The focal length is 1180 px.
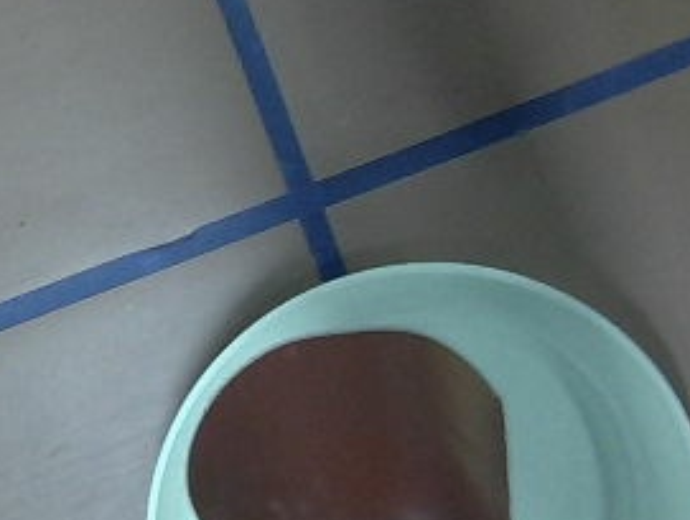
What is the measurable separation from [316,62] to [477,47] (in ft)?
0.186

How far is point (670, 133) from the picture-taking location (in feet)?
1.407

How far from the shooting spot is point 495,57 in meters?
0.420

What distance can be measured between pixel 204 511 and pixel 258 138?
0.915 ft

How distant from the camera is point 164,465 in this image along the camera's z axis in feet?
1.360

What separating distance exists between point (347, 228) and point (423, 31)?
0.075m

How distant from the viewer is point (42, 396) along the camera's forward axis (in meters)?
0.434

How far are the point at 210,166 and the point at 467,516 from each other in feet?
0.970

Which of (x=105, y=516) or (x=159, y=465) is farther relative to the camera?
(x=105, y=516)

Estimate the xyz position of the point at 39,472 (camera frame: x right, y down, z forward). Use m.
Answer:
(-0.115, 0.080, 0.440)

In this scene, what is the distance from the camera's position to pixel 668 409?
422 millimetres

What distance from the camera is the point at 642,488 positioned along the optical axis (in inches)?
17.38

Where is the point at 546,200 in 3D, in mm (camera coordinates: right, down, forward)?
(72, -22, 431)

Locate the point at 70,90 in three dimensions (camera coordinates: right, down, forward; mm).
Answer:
(-99, -61, 414)

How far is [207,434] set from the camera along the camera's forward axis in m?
0.157

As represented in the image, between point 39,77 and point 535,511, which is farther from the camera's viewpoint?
point 535,511

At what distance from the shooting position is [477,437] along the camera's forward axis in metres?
0.153

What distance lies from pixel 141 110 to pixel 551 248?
15.6cm

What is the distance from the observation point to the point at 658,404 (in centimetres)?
42.4

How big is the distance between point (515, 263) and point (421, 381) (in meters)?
0.286
